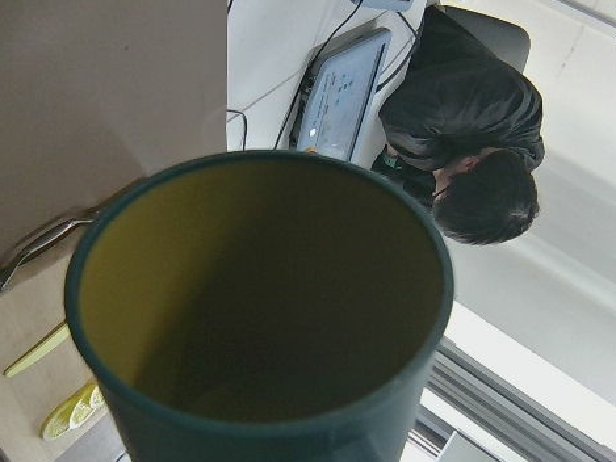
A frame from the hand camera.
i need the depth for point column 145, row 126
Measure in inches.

21.8 inches

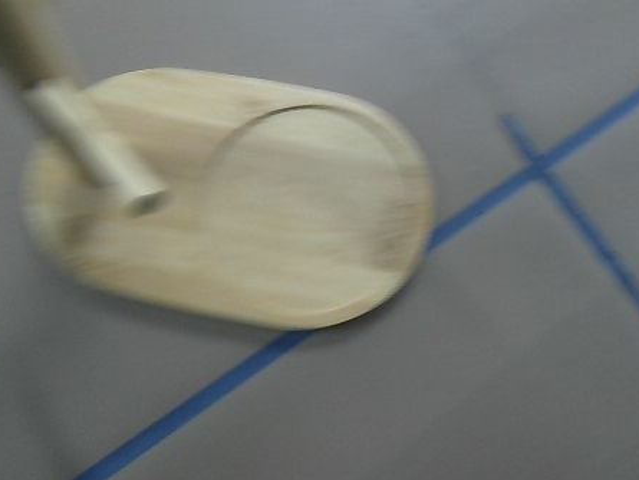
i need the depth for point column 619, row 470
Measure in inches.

13.3 inches

